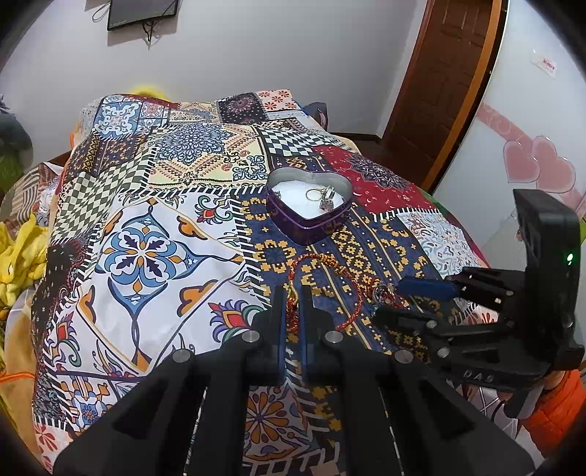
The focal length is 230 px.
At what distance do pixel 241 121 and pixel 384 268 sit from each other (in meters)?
0.608

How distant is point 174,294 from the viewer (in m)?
0.140

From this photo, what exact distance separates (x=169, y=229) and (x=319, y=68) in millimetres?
1635

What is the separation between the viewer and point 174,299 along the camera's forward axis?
13.6cm

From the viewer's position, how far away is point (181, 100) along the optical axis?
1061 mm

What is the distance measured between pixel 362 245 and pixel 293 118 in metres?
0.573

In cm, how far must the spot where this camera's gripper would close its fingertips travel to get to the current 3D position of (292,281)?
6.2

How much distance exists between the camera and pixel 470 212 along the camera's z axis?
901mm

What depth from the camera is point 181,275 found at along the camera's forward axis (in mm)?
162

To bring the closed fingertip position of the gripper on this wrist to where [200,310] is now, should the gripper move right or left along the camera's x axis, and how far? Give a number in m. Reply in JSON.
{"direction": "left", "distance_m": 0.062}

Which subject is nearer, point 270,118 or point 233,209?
point 233,209

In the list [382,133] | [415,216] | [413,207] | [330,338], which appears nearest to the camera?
[330,338]

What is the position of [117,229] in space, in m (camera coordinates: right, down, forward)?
(-0.160, -0.006, 0.159)

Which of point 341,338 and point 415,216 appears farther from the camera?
point 415,216

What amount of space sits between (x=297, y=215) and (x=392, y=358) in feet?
0.520

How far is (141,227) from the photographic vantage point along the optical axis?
175 mm

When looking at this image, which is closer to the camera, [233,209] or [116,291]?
[116,291]

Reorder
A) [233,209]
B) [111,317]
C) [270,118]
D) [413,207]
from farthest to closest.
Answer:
[270,118] → [413,207] → [233,209] → [111,317]

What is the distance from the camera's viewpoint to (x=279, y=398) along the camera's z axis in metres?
0.105

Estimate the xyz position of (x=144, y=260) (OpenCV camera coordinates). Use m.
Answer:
(-0.120, 0.019, 0.151)

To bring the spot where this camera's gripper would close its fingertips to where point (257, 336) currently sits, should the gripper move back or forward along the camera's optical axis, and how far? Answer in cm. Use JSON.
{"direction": "back", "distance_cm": 5.3}

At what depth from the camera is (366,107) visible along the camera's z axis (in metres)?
1.734

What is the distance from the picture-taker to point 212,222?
9.11 inches

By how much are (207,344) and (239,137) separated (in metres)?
0.314

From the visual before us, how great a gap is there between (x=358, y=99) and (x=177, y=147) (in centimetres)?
184.1

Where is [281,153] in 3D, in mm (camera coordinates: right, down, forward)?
(-20, -132, 344)

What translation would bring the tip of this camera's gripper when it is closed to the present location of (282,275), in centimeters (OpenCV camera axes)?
(-1.0, 0.1, 6.9)
